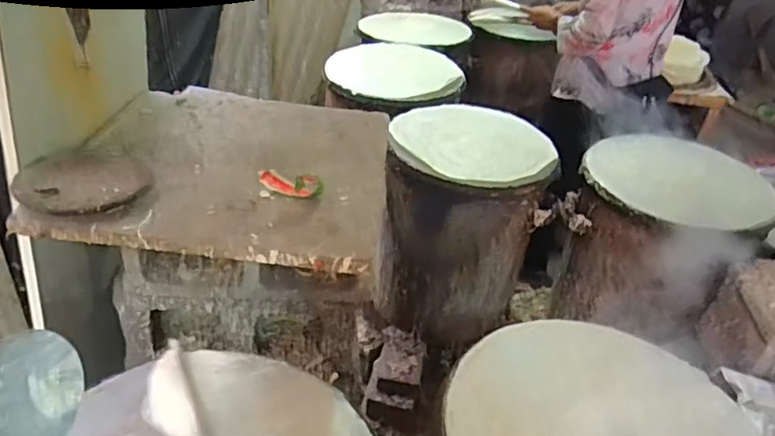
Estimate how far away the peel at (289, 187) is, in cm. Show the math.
Edges: (258, 180), (322, 189)
Actual size: about 8.5 cm
Apparent size = sqrt((322 - 258)^2 + (189 - 180)^2) = 65 px
Focal length: about 580 px
Distance from the camera = focal length * actual size / apparent size = 580 * 8.5 / 65 = 75.8 cm
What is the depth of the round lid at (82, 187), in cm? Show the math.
Edges: (11, 182), (152, 182)
Actual size: about 17.8 cm
Apparent size = 152 - 11 = 141 px
Distance from the camera = focal length * actual size / apparent size = 580 * 17.8 / 141 = 73.2 cm
